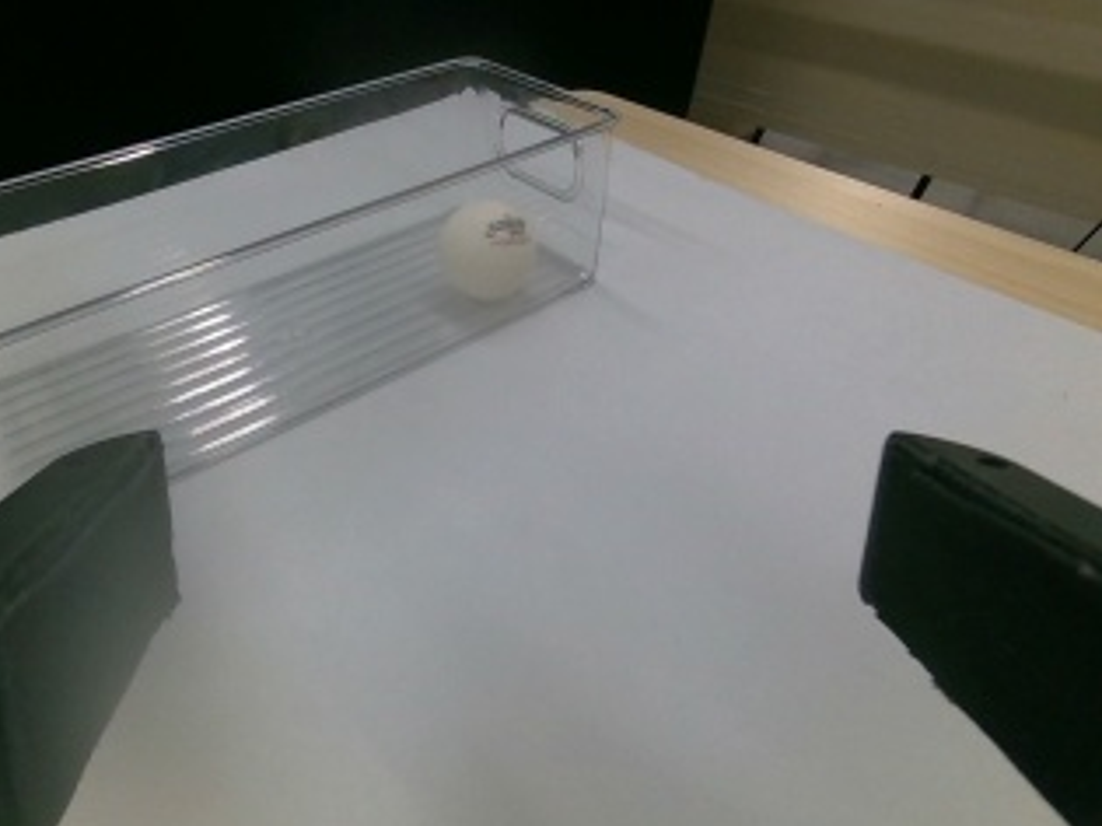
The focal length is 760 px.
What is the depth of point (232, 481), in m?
0.253
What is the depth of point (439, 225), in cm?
26.0
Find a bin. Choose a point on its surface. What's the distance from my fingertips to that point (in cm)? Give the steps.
Where the fingertips would meet: pixel (506, 456), depth ≈ 11.2 cm
Bin: pixel (232, 187), depth ≈ 31.0 cm
Forward = object depth - fingertip depth = 31.0 - 11.2 = 19.8 cm
Right of the fingertips ≈ -9.6 cm
Down from the fingertips ≈ -9.8 cm
Straight-line distance = √(forward² + right² + down²) = √(19.8² + (-9.6)² + (-9.8)²) = 24.1 cm
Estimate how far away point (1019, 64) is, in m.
1.167
